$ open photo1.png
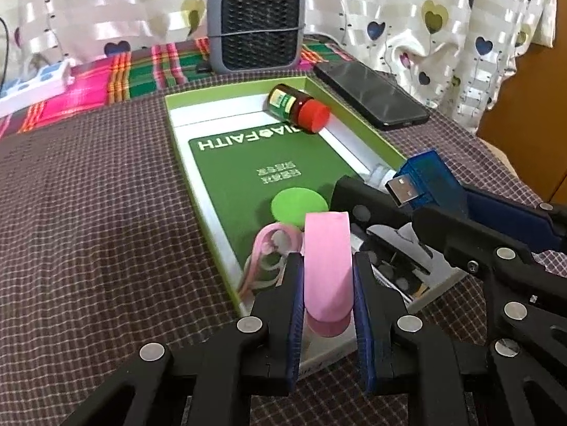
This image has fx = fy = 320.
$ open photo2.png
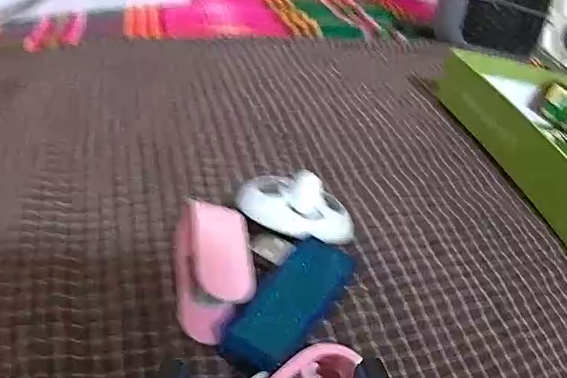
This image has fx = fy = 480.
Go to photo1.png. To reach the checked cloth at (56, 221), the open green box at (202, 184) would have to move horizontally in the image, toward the left.
